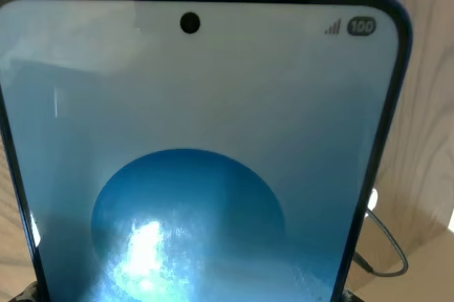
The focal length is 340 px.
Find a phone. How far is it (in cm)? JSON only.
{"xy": [195, 111], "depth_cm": 6.7}
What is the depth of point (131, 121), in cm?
6.8
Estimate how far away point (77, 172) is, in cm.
7.4
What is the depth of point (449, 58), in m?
0.360
